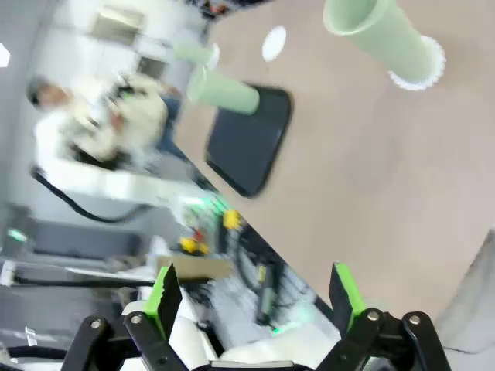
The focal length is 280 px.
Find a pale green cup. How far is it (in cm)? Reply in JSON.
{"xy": [210, 88], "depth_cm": 59.0}
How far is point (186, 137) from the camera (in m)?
1.067
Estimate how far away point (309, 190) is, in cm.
50.0
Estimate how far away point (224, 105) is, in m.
0.646
